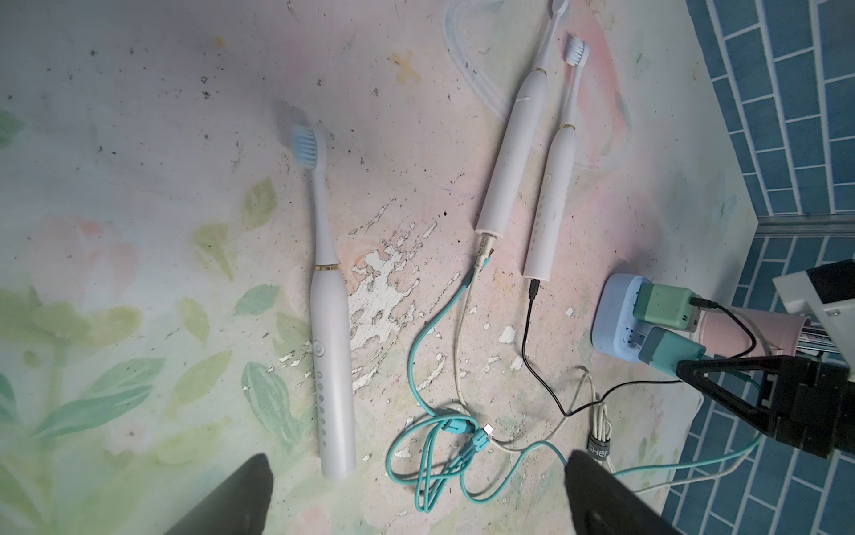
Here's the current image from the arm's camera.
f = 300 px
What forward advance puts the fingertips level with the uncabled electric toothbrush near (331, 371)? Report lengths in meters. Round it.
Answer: 0.09
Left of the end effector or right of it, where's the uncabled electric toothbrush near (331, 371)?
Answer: left
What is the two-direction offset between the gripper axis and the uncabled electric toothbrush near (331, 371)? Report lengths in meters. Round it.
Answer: left: 0.06, down: 0.04
